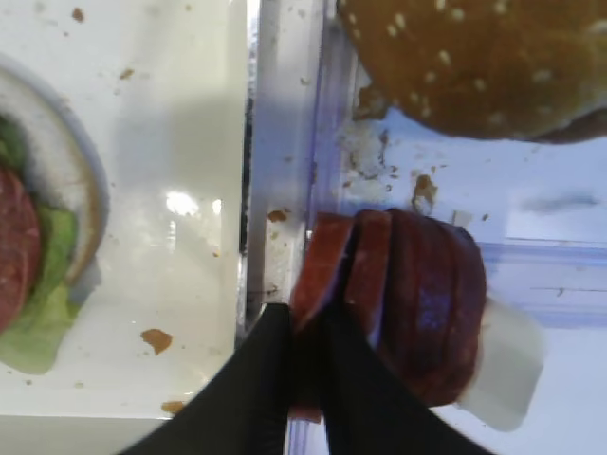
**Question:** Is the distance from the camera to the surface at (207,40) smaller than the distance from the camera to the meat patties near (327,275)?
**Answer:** no

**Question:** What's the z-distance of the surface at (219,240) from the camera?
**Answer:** around 6.7 inches

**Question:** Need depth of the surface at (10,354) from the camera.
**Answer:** around 6.6 inches

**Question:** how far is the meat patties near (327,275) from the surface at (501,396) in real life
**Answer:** around 2.7 inches

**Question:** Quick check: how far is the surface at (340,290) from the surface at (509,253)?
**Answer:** around 3.8 inches

